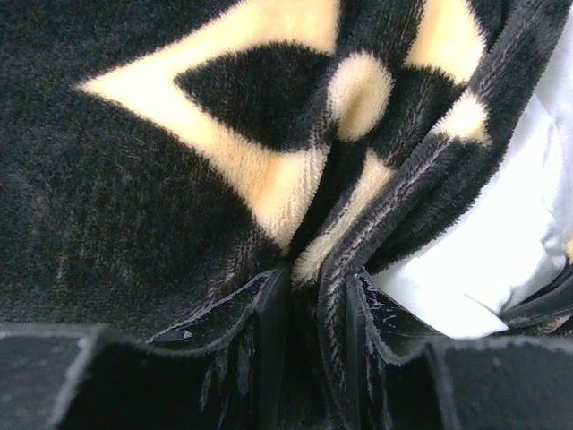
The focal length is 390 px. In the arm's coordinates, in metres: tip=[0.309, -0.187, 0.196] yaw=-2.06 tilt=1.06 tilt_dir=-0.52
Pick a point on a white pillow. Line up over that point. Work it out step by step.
White pillow: at (487, 264)
Spot straight below the gripper: (316, 262)
Error right in the picture ≈ 0.070 m
Error up in the picture ≈ 0.000 m
Picture right, in the arm's axes = (cos(yaw), sin(yaw)) = (cos(-2.06), sin(-2.06)) = (-0.470, -0.883)
Picture up, in the arm's axes = (-sin(yaw), cos(yaw)) = (0.883, -0.470)
Move = error right * picture right + error up * picture up = 0.070 * (-0.470, -0.883) + 0.000 * (0.883, -0.470) = (-0.033, -0.062) m
Target = tip + move = (0.309, -0.187) + (-0.033, -0.062) = (0.276, -0.249) m
Length of the move = sqrt((-0.033)^2 + (-0.062)^2) = 0.070 m
Lined up before the move (within 0.02 m)? 0.070 >= 0.02, so no
